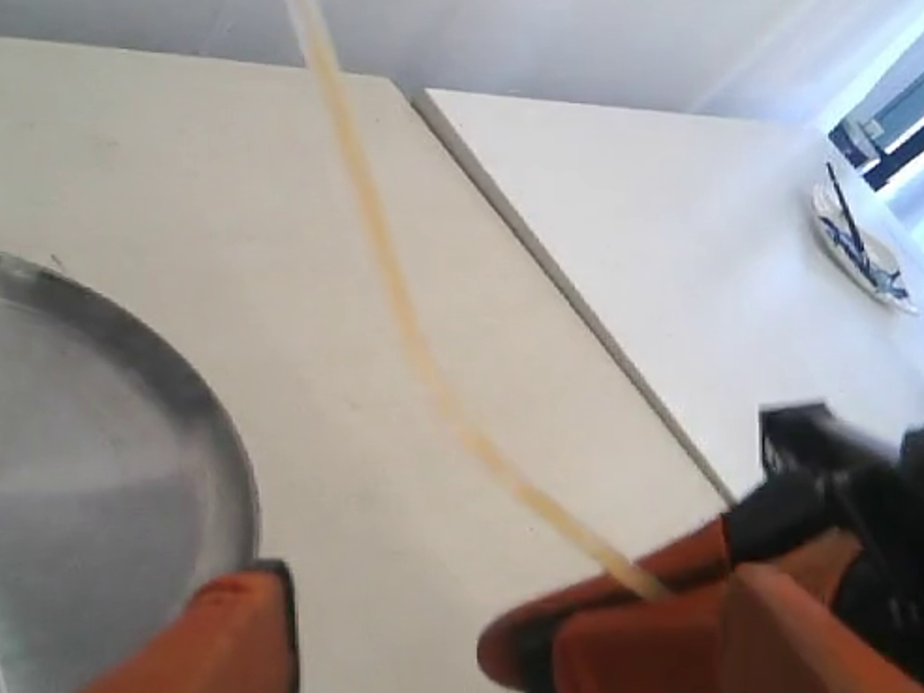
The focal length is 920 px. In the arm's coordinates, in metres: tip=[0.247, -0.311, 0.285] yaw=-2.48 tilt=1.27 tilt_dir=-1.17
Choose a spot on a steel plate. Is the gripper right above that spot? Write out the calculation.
Steel plate: pixel (79, 481)
Spot straight below the gripper: below the picture
Gap right in the picture ≈ -0.010 m
Gap up in the picture ≈ 0.214 m
Picture right, in the arm's axes = (cos(yaw), sin(yaw)) = (cos(-2.48), sin(-2.48)) = (-0.789, -0.614)
Picture up, in the arm's axes = (-sin(yaw), cos(yaw)) = (0.614, -0.789)
Move = gap right · picture right + gap up · picture up = -0.010 · (-0.789, -0.614) + 0.214 · (0.614, -0.789) = (0.139, -0.163) m
New position = tip + move = (0.247, -0.311) + (0.139, -0.163) = (0.386, -0.474) m
Length of the move = √(0.139² + (-0.163)²) = 0.214 m
Lined up (within 0.02 m)? 0.214 ≥ 0.02, so no
